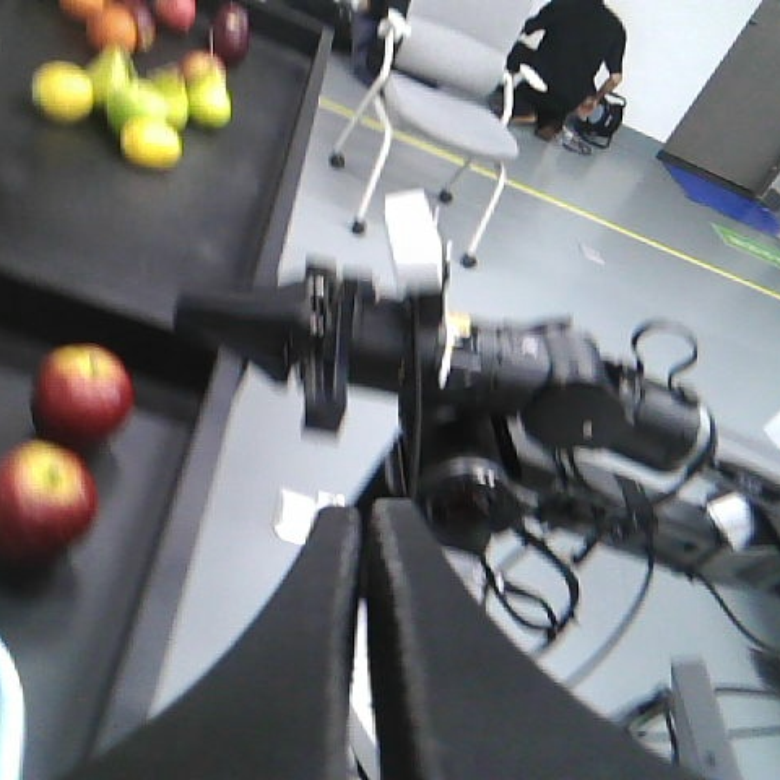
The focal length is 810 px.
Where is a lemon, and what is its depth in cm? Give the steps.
Location: (62, 85)
Edge pixels: (63, 62), (63, 122)
Size in the image = 122 − 62 = 60 px
Physical size ≈ 8.2 cm
Depth = focal length × physical size ÷ size in the image = 810 × 8.2 ÷ 60 = 110.7 cm
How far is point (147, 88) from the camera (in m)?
1.129
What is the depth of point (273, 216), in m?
0.970
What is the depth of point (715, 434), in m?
0.523
